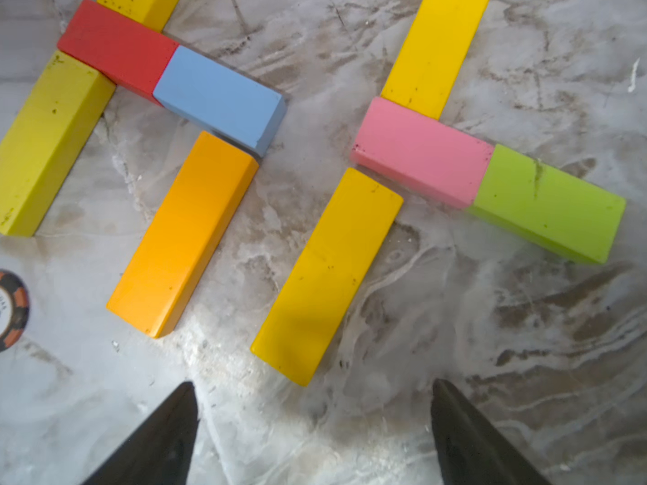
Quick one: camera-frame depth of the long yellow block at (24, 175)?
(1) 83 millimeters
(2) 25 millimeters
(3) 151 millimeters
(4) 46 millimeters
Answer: 3
